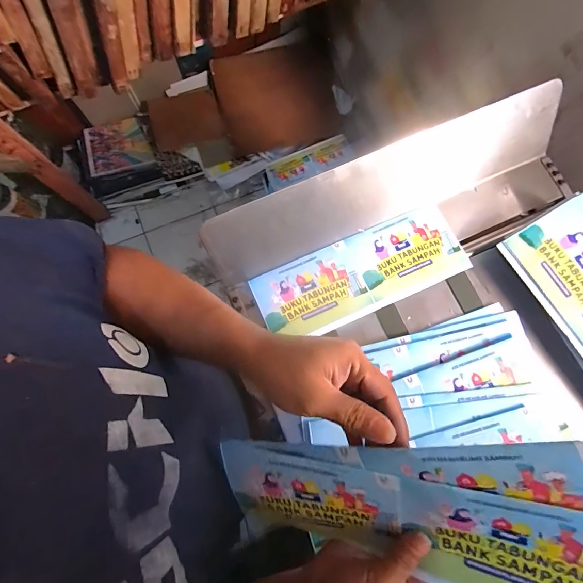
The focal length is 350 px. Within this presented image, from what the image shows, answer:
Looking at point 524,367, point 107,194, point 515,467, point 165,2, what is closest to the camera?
point 515,467

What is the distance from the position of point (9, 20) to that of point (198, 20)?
1.266ft

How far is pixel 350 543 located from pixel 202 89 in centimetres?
161.6

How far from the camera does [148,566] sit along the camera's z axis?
23.2 centimetres

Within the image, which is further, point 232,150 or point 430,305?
point 232,150

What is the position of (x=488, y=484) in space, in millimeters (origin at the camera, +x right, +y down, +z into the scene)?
(135, 132, 242)

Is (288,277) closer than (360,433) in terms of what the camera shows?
No

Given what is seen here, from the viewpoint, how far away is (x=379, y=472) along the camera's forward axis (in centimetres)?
26.9

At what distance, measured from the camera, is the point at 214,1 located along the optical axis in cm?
82.3

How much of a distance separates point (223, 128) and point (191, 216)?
45.4 centimetres

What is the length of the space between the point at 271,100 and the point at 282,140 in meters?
0.177

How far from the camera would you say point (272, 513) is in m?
0.340

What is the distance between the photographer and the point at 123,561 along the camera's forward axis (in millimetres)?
214

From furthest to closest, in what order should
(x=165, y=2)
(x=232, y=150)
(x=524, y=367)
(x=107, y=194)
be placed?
(x=232, y=150)
(x=107, y=194)
(x=165, y=2)
(x=524, y=367)

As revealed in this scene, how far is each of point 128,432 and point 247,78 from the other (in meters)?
1.587

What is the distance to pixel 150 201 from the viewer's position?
4.893ft

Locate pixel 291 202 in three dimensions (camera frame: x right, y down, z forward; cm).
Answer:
(0.0, -12.1, 47.9)

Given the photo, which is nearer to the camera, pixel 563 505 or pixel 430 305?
pixel 563 505

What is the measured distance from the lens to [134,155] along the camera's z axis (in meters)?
1.452

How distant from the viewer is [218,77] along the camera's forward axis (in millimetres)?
1453

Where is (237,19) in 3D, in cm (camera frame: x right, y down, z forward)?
(-13.8, -68.8, 89.4)

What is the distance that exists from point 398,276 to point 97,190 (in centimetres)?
140.0

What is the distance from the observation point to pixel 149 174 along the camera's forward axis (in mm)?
1457
